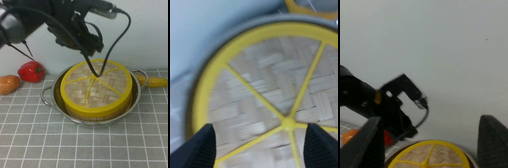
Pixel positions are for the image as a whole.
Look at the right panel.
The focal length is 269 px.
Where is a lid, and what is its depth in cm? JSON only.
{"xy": [430, 156], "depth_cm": 73.9}
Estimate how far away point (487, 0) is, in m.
0.568
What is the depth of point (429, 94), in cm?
78.9
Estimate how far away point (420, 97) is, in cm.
59.2
